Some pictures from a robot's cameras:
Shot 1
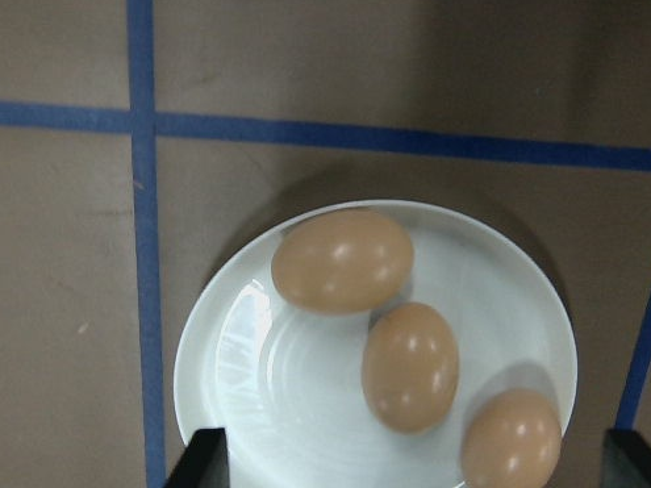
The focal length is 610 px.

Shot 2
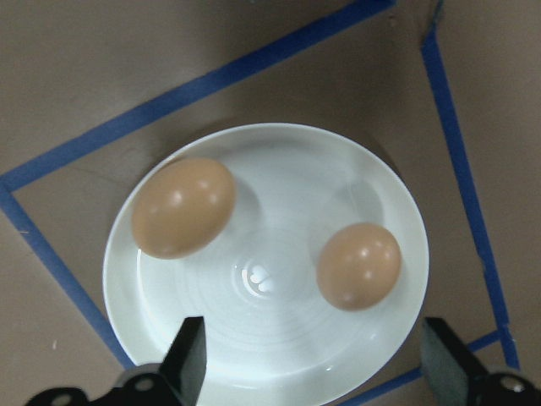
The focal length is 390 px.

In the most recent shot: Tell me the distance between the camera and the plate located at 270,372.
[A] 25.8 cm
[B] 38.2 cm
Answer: A
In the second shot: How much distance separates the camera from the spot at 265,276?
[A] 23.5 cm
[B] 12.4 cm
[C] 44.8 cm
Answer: A
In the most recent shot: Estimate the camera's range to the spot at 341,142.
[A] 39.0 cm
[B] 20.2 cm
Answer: B
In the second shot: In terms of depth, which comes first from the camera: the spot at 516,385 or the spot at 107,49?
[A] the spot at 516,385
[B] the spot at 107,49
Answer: A
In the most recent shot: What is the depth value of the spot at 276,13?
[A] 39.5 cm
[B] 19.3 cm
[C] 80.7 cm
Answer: B
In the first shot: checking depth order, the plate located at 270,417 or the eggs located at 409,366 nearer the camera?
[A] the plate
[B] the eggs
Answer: B
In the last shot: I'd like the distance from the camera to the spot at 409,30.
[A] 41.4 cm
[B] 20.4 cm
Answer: B
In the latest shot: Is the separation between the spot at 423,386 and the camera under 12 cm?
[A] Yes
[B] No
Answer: B
